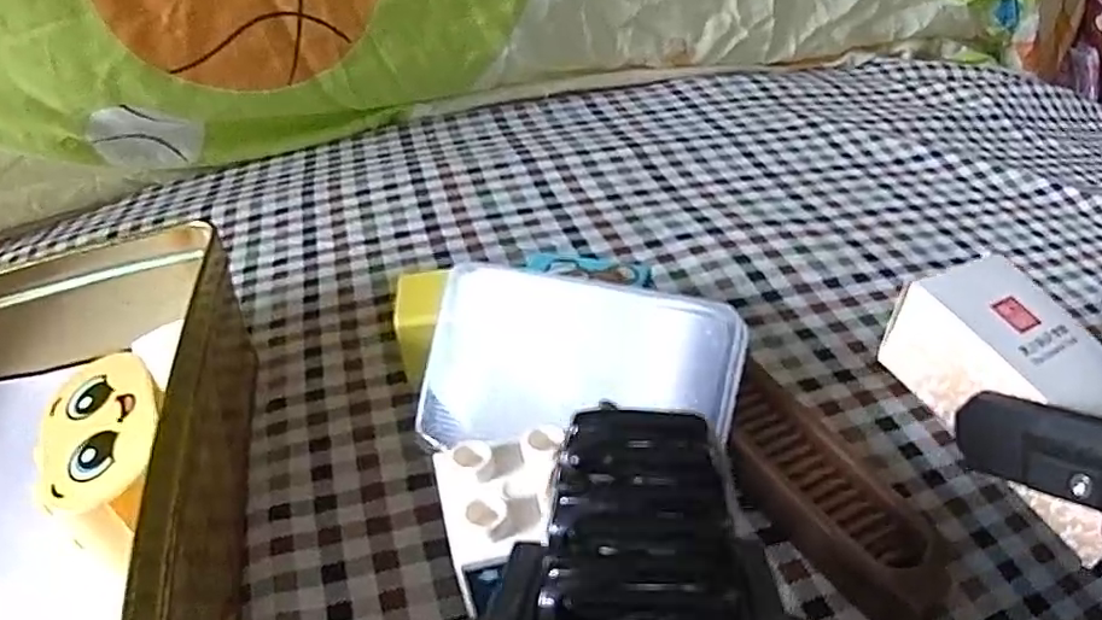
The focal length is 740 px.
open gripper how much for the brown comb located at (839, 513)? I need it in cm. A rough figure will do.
3 centimeters
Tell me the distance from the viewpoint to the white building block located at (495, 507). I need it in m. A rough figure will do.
0.14 meters
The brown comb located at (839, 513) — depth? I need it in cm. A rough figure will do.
18 centimeters
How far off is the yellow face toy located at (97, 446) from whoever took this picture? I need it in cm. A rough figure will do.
15 centimeters
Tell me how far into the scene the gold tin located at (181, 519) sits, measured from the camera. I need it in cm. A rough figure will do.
13 centimeters
